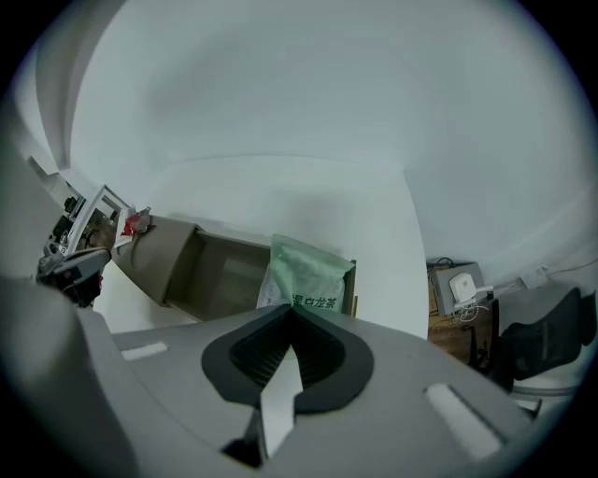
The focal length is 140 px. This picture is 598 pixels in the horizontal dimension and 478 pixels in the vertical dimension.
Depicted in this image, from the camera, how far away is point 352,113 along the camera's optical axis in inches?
8.51

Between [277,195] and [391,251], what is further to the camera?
[277,195]

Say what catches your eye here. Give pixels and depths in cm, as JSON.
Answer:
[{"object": "cardboard box", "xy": [173, 262], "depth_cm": 14.7}]

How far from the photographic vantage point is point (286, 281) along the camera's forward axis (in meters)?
0.113

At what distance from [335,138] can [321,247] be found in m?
0.247

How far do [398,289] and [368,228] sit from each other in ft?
0.365

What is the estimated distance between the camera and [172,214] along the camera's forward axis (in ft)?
0.922

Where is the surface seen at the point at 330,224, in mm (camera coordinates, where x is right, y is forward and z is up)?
(58, 236, 20)

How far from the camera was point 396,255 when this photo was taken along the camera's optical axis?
0.670ft

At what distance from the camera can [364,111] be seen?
0.676 ft

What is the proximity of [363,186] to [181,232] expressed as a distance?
336 mm

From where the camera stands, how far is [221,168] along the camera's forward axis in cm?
33.9

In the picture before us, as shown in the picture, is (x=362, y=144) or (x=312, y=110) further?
(x=362, y=144)

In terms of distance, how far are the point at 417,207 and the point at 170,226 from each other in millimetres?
612

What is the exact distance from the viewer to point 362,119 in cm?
22.0

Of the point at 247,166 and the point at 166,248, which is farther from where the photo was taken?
the point at 247,166

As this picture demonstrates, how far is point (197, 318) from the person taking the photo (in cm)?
13.0

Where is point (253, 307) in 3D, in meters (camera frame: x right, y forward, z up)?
(-0.058, 0.178, -0.098)
